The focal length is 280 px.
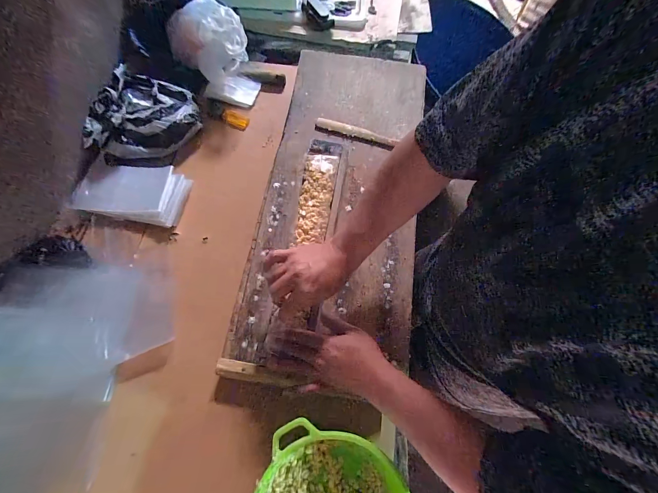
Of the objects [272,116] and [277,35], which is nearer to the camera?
[272,116]

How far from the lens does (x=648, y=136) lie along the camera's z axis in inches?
7.59

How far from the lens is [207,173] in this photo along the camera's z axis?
2.047 feet

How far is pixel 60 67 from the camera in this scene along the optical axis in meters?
0.56

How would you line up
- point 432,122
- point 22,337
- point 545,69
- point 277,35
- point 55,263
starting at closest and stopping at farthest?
point 545,69 → point 432,122 → point 22,337 → point 55,263 → point 277,35

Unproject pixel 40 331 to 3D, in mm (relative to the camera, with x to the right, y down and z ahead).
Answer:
(-505, 148, 490)

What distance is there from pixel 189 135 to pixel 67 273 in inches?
14.54

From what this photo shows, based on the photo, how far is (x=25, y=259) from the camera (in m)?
0.54

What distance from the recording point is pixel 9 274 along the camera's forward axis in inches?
20.55

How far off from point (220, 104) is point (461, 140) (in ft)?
2.02

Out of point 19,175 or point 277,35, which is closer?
point 19,175

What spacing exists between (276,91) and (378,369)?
70.8 centimetres

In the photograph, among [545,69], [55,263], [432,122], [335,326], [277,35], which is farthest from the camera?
[277,35]

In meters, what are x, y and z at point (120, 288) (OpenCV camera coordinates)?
(-0.406, 0.083, 0.546)

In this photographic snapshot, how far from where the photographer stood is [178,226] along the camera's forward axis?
57.9 centimetres

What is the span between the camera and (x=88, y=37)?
22.63 inches

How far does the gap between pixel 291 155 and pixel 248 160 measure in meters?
0.12

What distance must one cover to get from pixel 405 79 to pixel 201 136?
19.39 inches

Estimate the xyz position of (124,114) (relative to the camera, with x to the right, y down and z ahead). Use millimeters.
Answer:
(-436, -282, 597)

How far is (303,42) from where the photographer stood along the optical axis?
0.78 metres

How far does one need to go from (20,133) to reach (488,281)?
849 mm

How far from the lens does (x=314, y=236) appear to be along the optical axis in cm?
50.1

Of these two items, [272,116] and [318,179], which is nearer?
[318,179]
